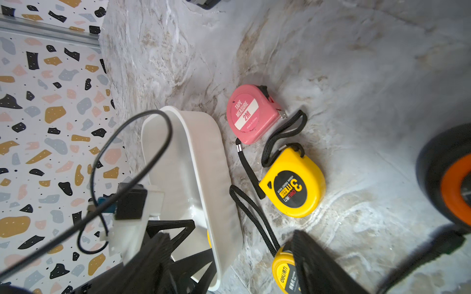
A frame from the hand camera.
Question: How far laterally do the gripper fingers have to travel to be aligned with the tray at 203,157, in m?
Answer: 0.036 meters left.

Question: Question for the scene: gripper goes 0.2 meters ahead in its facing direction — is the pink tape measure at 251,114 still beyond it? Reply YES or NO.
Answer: NO.

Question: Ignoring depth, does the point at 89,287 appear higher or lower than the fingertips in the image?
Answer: Lower.

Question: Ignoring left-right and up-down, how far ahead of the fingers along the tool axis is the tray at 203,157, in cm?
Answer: 11.4 centimeters.

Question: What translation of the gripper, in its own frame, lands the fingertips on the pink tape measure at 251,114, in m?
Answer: 0.020 meters right; 0.035 meters up; 0.118 meters forward.

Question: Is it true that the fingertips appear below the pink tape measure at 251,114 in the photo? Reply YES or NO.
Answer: YES.

